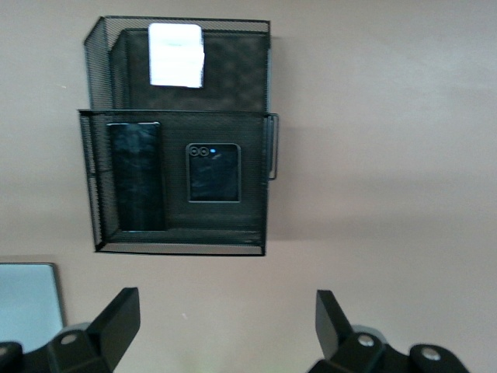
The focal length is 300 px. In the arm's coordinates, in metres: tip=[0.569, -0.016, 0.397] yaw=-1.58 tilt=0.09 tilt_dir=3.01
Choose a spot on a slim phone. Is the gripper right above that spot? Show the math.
Slim phone: at (213, 163)
Going straight down, the gripper lands at: (242, 192)
Offset right in the picture ~ -0.039 m
Offset up in the picture ~ 0.042 m
Picture right, in the arm's axes = (cos(yaw), sin(yaw)) = (cos(-1.58), sin(-1.58)) = (-0.009, -1.000)
Picture up, in the arm's axes = (-sin(yaw), cos(yaw)) = (1.000, -0.009)
Move = offset right * picture right + offset up * picture up = -0.039 * (-0.009, -1.000) + 0.042 * (1.000, -0.009) = (0.042, 0.039) m
Goal = tip + move = (0.569, -0.016) + (0.042, 0.039) = (0.611, 0.023) m
Distance to move = sqrt(0.042**2 + 0.039**2) = 0.057 m
Lined up (within 0.02 m)? 0.057 >= 0.02, so no
